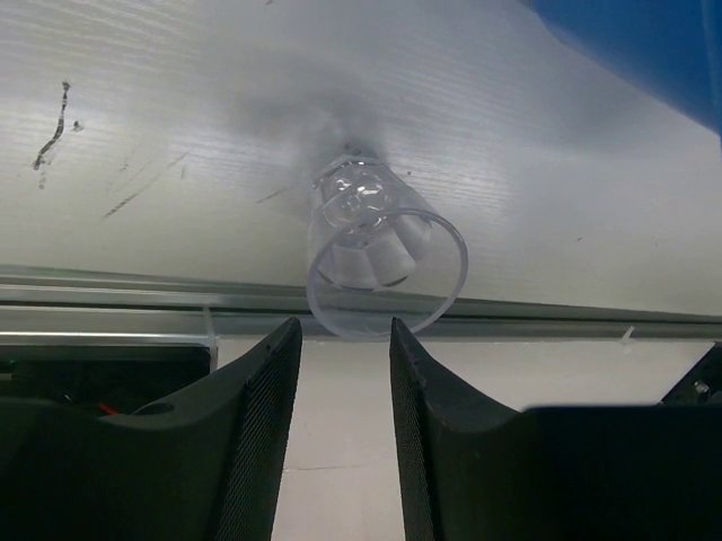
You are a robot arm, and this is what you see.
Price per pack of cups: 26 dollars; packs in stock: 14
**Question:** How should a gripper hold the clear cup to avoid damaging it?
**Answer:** Gently, without squeezing hard

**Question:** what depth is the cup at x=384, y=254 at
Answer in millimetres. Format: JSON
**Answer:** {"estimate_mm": 205}

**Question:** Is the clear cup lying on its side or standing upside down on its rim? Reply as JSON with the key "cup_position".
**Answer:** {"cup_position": "lying on its side"}

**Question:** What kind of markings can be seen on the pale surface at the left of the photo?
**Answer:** Dark scuffs and scratches

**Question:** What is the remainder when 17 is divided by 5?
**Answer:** The remainder is 2

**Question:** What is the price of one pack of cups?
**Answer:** One pack of cups costs 26 dollars.

